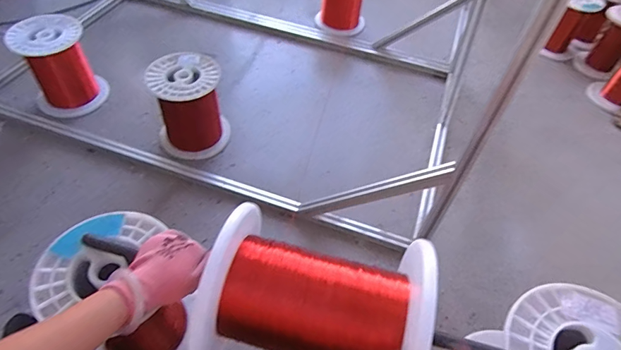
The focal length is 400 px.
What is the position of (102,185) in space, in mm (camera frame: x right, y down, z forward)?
(-580, 31, 1122)

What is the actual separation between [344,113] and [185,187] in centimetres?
59.1

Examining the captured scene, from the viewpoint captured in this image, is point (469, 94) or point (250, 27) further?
point (250, 27)

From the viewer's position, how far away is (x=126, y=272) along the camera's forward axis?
1.489ft

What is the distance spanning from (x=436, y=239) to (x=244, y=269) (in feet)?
2.453

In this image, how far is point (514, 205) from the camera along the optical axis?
117.9 cm

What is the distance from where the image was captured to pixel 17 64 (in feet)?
4.447

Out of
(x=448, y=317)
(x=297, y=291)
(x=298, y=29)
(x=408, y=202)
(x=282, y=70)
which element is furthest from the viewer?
(x=298, y=29)

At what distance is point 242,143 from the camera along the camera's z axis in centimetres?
125.7

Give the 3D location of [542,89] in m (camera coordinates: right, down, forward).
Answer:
(0.873, -0.323, 1.516)

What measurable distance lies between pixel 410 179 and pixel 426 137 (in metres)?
0.505

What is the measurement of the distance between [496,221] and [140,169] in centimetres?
103.4

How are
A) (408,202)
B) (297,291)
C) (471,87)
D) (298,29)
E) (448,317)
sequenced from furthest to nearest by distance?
1. (298,29)
2. (471,87)
3. (408,202)
4. (448,317)
5. (297,291)

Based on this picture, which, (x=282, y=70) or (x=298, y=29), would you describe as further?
(x=298, y=29)

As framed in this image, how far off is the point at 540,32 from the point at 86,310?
2.155ft

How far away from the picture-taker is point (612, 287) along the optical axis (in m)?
1.025

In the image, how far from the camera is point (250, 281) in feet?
1.475

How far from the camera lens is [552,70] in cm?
158.9

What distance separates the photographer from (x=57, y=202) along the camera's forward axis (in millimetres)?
1076

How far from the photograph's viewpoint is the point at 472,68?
1299 millimetres

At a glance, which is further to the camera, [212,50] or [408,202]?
[212,50]

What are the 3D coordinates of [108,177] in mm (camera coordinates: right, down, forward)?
(-574, 7, 1143)

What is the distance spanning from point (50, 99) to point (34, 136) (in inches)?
5.06
